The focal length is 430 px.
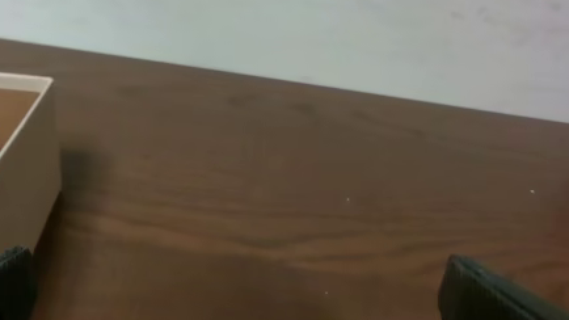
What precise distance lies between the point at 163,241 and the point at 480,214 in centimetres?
30.6

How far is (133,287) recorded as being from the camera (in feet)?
0.934

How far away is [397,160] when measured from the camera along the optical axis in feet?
1.627

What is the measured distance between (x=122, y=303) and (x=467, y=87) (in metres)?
0.554

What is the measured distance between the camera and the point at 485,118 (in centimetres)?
63.9

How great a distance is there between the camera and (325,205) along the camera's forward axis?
15.90 inches

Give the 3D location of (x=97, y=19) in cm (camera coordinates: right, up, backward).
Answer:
(-25.1, 19.0, -53.5)

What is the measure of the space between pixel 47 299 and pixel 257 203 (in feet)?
0.600

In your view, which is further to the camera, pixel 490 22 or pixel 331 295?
pixel 490 22

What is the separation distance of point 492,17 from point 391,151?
243 millimetres

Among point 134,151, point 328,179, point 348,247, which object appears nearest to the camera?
point 348,247

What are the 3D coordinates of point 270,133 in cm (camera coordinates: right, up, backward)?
(-1.7, 3.1, -48.9)

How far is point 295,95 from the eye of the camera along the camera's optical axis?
585 millimetres

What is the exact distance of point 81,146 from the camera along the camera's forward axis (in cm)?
39.5

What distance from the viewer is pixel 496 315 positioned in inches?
3.51

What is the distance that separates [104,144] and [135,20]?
0.220m

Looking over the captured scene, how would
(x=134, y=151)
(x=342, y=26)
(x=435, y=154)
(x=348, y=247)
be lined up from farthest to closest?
(x=342, y=26) > (x=435, y=154) > (x=134, y=151) > (x=348, y=247)

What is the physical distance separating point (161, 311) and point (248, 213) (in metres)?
0.119

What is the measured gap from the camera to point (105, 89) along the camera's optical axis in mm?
491

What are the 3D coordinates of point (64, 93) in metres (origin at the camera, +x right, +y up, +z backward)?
(-0.257, 0.077, -0.467)

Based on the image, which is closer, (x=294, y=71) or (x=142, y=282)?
(x=142, y=282)

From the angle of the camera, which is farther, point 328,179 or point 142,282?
point 328,179

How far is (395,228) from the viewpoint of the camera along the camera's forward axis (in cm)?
39.7
